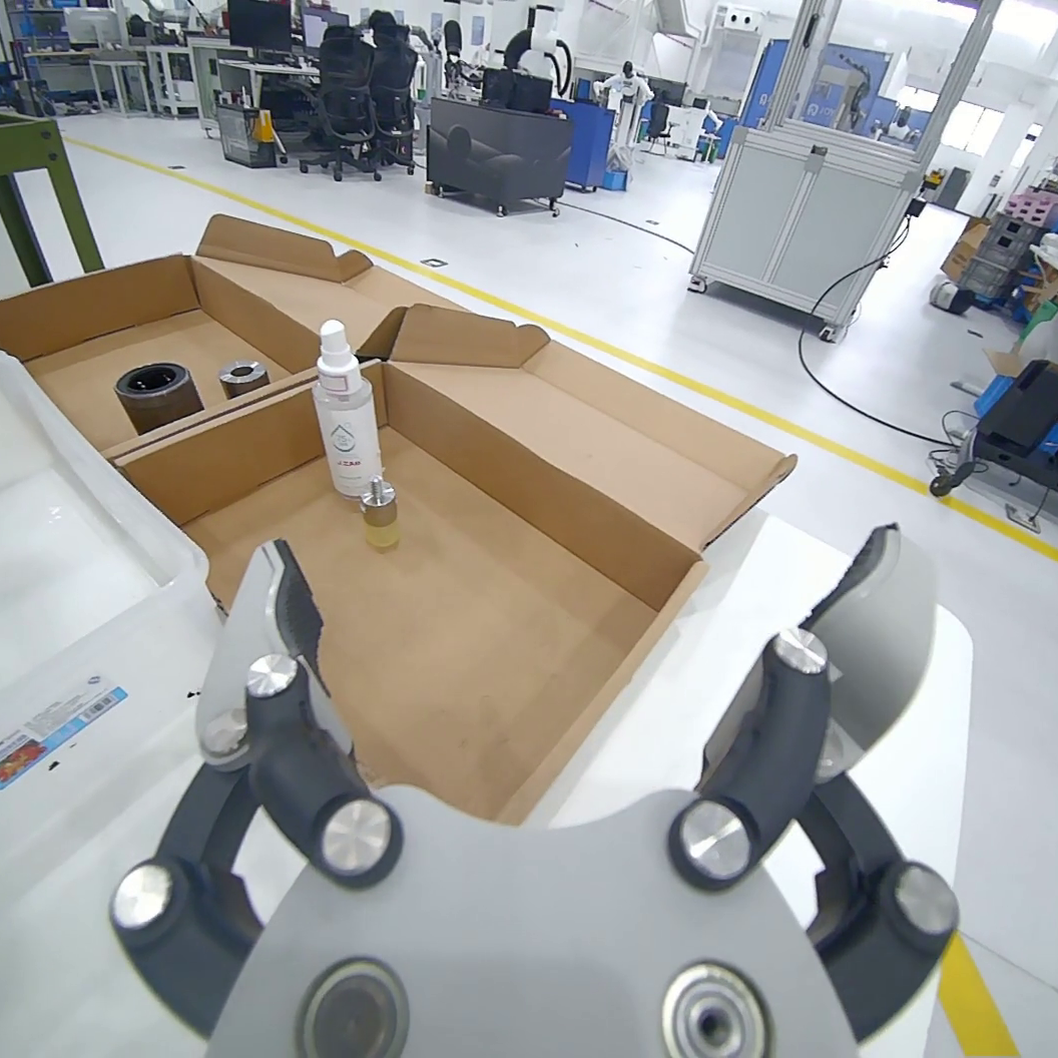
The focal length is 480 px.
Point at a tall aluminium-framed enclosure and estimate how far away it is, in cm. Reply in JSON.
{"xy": [785, 231], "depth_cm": 251.4}
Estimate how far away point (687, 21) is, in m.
5.463
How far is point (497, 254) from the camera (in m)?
2.788
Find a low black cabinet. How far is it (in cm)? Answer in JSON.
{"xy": [499, 151], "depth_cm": 311.3}
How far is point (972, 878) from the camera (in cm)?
77.5
